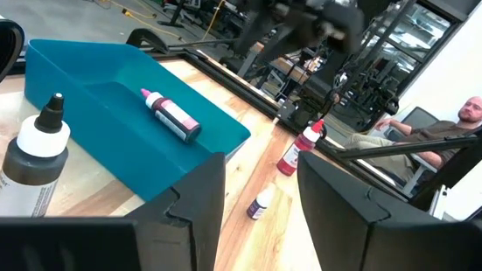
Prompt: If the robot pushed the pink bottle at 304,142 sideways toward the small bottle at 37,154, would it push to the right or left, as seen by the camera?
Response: Left.

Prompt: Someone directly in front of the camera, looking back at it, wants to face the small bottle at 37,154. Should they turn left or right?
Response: Right.

